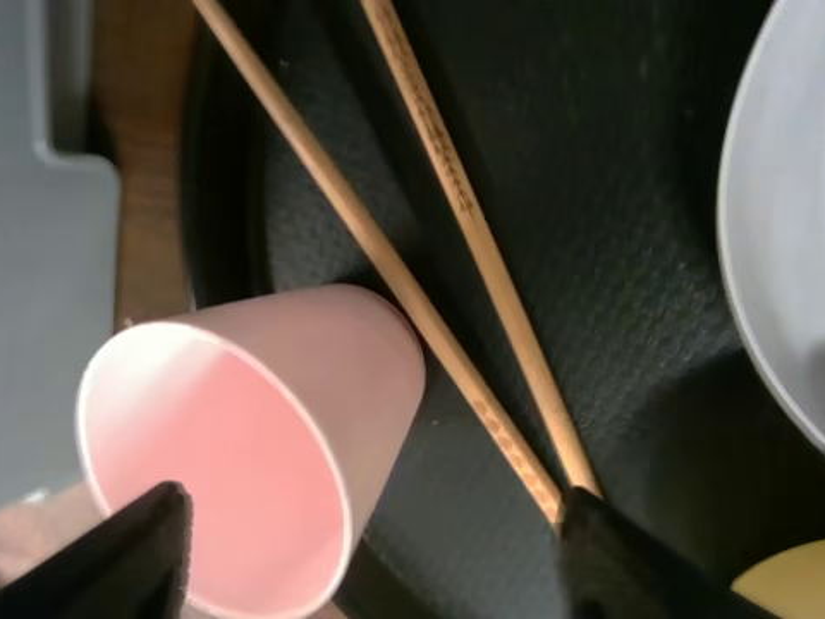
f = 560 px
Q: aligned with the round black tray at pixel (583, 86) within 4.5 centimeters?
[A] No
[B] Yes
A: [A]
Q: Given the gripper's current pointing direction, how far ahead of the fingertips is the round black tray?
[A] 17.0 centimeters
[B] 4.7 centimeters
[C] 8.9 centimeters
[D] 2.5 centimeters
A: [C]
